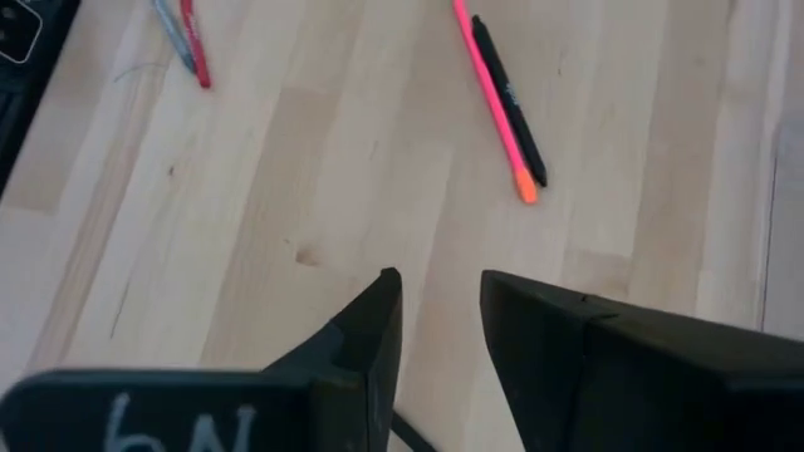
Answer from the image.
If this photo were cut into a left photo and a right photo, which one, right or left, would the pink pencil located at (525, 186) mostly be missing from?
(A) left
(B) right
A
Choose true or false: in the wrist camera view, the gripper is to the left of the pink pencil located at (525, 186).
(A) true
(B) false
A
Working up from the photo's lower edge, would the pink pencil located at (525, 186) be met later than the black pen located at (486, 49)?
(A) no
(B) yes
A
